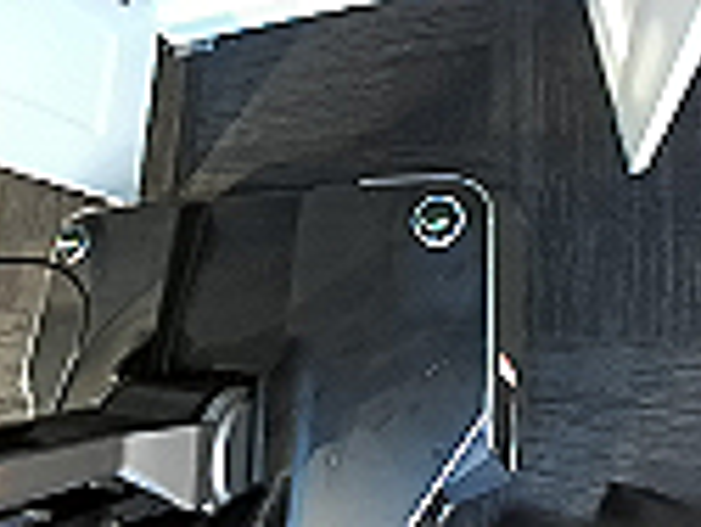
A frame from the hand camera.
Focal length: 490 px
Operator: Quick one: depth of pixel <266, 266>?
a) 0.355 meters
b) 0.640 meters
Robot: b
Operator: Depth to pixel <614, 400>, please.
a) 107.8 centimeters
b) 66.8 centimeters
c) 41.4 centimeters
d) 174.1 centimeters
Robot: b
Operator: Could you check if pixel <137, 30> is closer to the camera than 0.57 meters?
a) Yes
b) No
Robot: b
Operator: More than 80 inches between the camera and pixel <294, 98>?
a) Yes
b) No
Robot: b
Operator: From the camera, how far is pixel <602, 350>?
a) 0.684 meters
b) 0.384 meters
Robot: a
